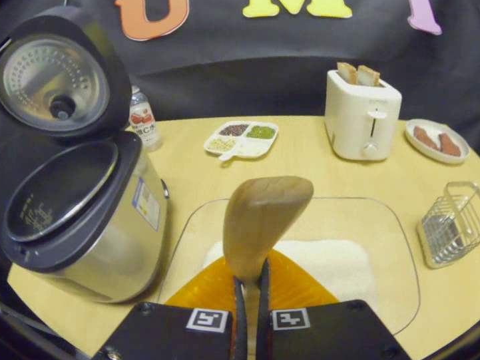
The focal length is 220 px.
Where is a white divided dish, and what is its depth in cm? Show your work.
Pixel: (241, 138)
Edge pixels: (204, 144), (277, 136)
Apparent size = sqrt((277 - 204)**2 + (144 - 136)**2) = 73 px
Real size ~ 18.0 cm
Depth = focal length * real size / apparent size = 220 * 18.0 / 73 = 54.2 cm
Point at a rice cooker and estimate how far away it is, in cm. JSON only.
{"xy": [87, 217], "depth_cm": 14.2}
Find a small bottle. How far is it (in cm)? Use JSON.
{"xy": [144, 120], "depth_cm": 47.0}
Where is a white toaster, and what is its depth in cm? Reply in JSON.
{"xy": [361, 115], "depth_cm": 33.3}
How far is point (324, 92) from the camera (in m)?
0.655
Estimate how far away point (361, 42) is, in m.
0.514
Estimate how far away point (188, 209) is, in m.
0.365
